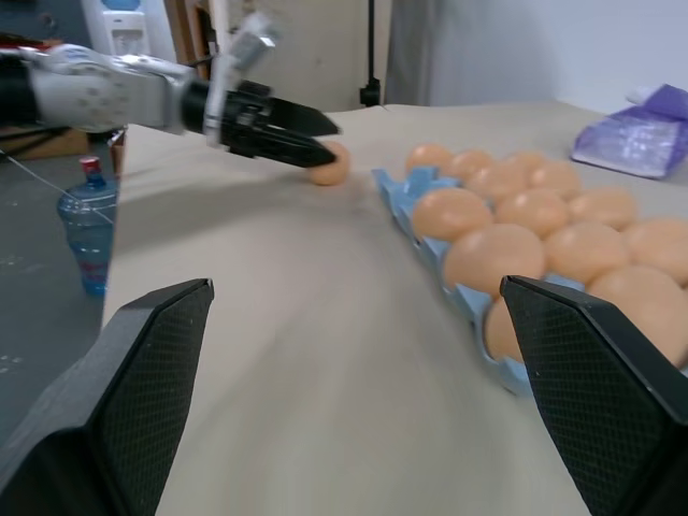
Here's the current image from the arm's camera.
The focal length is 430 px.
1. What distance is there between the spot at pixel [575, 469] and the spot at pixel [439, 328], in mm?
About 154 mm apart.
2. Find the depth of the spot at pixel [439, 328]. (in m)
About 0.227 m from the camera.
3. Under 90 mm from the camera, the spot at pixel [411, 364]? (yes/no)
No
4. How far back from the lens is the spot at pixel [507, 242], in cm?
Depth: 20.6 cm.
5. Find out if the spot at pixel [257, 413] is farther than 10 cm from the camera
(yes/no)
Yes
